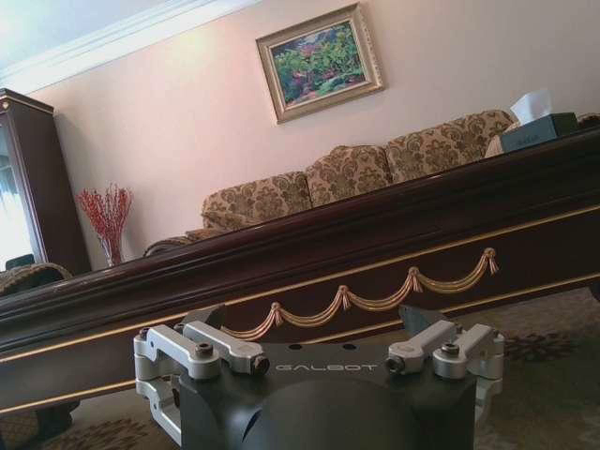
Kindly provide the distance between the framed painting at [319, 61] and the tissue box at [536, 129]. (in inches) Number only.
82.9
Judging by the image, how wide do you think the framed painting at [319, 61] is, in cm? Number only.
79.4
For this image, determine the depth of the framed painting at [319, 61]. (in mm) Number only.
2645
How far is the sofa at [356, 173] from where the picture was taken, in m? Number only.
2.314
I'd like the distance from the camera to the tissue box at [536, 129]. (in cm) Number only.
82.1
